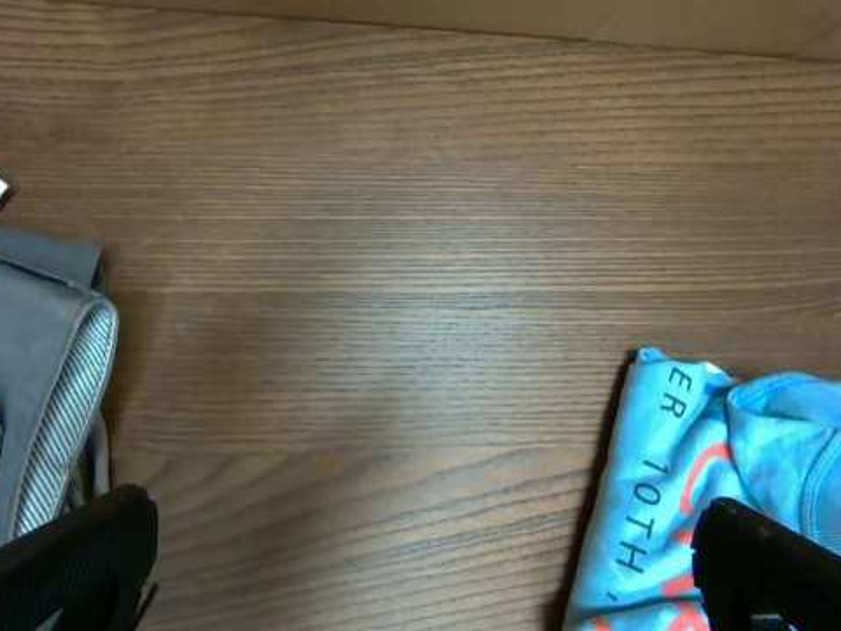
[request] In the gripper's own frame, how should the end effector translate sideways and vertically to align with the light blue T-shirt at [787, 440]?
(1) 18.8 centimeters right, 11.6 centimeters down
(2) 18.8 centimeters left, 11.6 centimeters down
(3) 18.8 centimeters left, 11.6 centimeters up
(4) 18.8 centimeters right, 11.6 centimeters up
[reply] (1) 18.8 centimeters right, 11.6 centimeters down
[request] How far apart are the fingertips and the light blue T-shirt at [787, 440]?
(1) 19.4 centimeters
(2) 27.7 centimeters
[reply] (2) 27.7 centimeters
